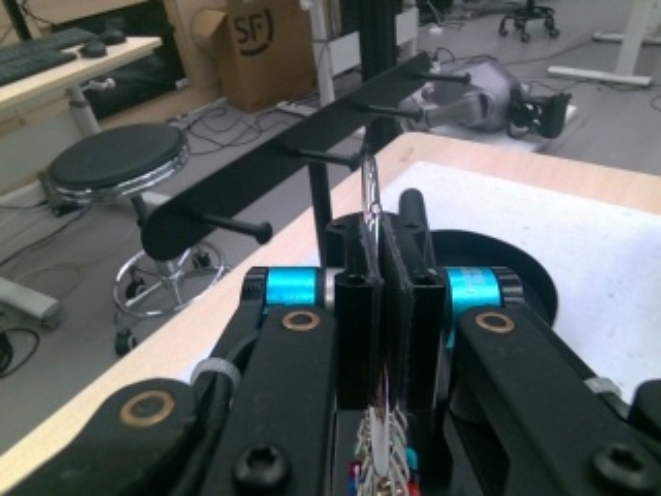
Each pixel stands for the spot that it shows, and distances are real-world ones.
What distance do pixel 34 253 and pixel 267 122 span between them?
4.077 ft

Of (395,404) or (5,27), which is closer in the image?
(395,404)

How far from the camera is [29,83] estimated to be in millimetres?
1126

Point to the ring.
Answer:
(370, 187)

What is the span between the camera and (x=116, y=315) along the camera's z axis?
133.0cm

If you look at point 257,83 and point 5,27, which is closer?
point 5,27

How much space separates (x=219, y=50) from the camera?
2.406 meters

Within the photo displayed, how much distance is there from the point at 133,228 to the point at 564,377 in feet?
5.987

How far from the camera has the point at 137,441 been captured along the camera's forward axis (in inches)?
2.07

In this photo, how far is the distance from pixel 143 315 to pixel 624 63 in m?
2.492

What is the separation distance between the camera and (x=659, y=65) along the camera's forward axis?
7.845ft

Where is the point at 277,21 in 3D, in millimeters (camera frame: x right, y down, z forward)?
(-273, -1174, 2319)

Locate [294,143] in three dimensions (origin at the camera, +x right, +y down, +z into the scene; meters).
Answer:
(-0.018, -0.053, 0.229)

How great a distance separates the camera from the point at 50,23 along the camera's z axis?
6.276 ft

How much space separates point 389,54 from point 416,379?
130.8cm

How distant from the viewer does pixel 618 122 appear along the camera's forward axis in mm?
1951

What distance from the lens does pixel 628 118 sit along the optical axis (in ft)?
6.438

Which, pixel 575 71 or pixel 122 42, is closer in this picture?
pixel 122 42
